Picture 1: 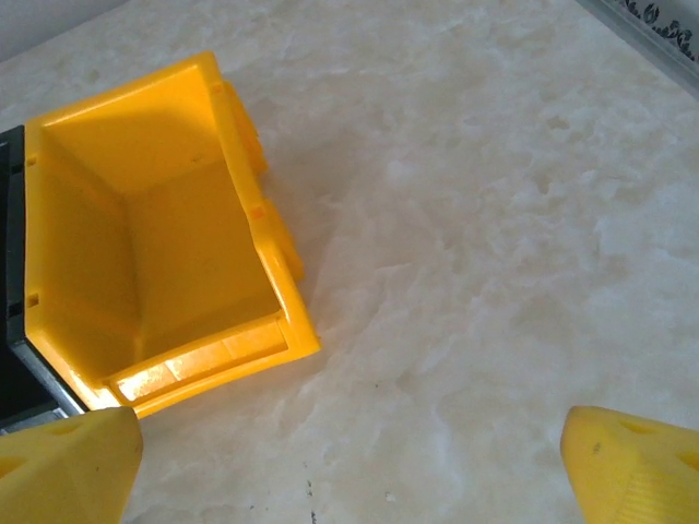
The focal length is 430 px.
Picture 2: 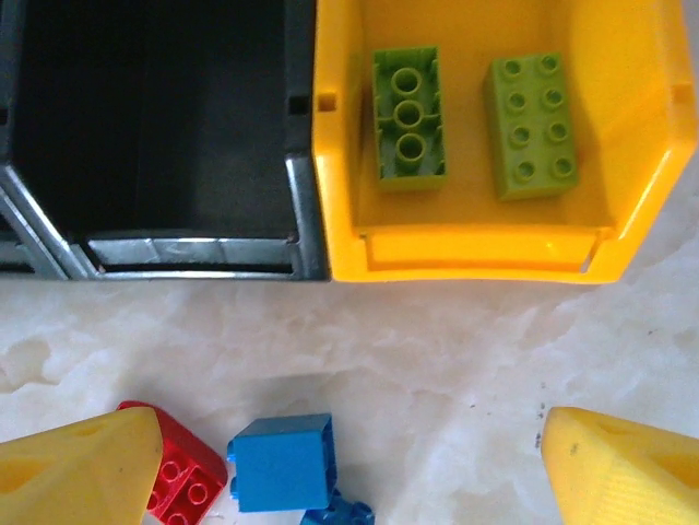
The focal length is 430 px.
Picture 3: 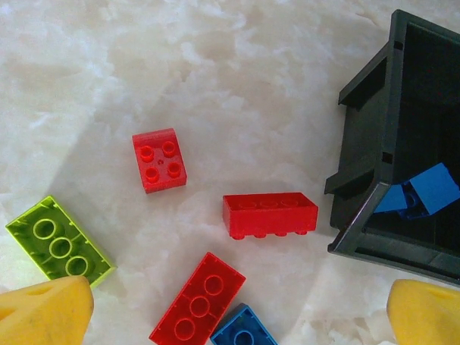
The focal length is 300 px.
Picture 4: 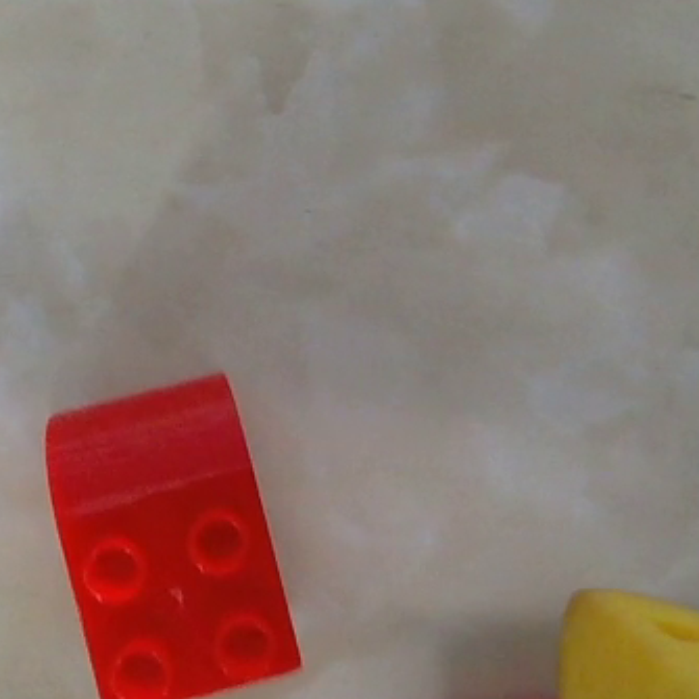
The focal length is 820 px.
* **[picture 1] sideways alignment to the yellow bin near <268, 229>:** 3.8 centimeters to the left
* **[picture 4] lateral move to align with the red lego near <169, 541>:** 1.0 centimeters to the left
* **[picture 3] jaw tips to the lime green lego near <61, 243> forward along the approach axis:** 8.6 centimeters
